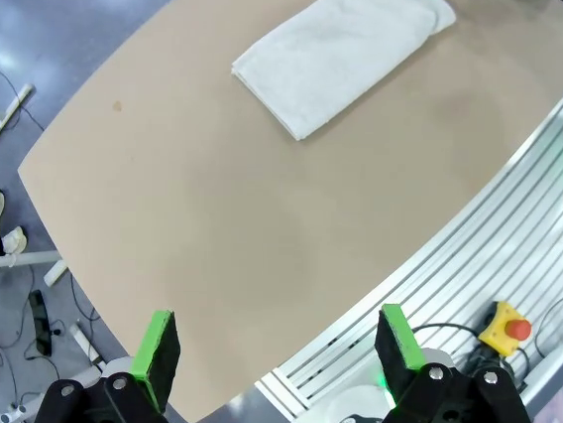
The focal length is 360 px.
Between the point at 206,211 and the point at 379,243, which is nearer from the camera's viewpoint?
the point at 379,243

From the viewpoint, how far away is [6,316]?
1.598 meters

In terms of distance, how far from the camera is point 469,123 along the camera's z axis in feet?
1.590

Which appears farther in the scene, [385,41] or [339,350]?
[339,350]

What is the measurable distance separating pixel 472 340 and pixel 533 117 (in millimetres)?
417

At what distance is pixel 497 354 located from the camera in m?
0.559

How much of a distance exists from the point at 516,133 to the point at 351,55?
28.9 cm

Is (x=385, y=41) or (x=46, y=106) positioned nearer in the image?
(x=385, y=41)

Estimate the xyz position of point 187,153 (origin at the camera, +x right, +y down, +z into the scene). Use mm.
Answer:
(-144, -90, 540)

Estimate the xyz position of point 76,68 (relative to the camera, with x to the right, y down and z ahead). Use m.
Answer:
(-1.072, -0.759, 1.581)

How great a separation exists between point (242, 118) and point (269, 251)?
0.202m

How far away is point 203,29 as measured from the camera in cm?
54.8

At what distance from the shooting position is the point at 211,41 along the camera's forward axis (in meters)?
0.545

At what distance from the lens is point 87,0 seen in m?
1.607

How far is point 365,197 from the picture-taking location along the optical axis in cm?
50.1

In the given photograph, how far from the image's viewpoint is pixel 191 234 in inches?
20.94

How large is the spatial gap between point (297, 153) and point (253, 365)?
323 mm

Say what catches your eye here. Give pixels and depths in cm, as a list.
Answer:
- cream towel [343, 48]: 51.4 cm
